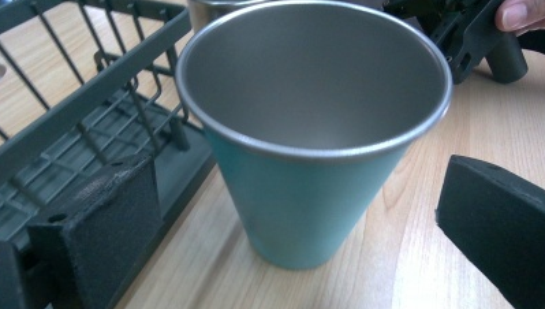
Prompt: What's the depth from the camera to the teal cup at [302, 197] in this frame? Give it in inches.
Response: 3.4 in

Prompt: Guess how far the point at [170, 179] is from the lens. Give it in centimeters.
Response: 18.6 cm

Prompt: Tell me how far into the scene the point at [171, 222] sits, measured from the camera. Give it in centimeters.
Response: 18.1 cm

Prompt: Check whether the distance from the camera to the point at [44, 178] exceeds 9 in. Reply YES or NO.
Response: NO

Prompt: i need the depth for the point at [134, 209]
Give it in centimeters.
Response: 7.5 cm

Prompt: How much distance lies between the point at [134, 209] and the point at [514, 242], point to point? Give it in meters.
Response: 0.091 m

